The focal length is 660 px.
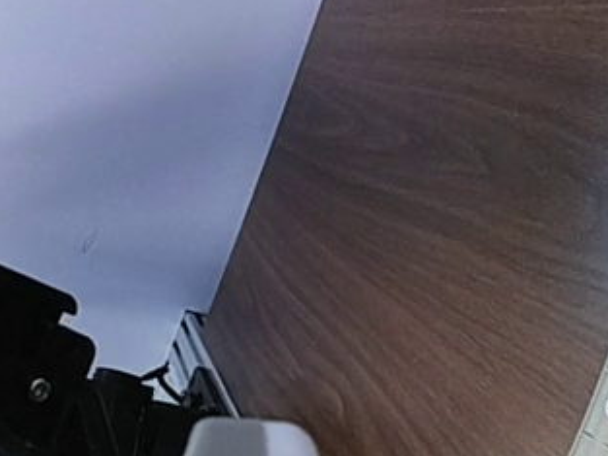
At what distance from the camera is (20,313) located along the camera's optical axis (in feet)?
0.572

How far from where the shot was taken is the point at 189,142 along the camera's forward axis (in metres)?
0.705

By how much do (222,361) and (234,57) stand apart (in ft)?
1.055

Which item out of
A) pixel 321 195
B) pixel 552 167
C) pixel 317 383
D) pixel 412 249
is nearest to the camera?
pixel 552 167

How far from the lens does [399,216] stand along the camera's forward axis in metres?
0.443

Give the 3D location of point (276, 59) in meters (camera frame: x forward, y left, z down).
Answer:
(0.709, 0.028, -0.185)

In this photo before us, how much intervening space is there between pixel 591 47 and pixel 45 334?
0.953 feet

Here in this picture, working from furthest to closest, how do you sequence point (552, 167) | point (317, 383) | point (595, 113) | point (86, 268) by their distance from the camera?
1. point (86, 268)
2. point (317, 383)
3. point (552, 167)
4. point (595, 113)

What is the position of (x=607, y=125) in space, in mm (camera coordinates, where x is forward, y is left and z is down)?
(295, -148, -46)

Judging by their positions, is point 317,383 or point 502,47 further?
point 317,383

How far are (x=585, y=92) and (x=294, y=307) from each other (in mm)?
307

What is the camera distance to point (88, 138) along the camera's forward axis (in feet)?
2.191

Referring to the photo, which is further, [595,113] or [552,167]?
[552,167]

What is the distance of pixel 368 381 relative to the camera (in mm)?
418

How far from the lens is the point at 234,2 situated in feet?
2.220

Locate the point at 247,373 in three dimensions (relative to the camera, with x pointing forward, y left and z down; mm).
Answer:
(582, 48, 131)

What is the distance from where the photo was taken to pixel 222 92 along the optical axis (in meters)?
0.700

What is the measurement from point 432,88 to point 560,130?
0.136 meters

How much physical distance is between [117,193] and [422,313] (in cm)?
42.0

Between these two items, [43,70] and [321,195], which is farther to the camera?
[43,70]

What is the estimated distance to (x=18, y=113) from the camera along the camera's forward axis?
63.4 cm

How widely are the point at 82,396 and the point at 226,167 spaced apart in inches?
22.49

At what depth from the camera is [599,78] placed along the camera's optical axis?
304mm
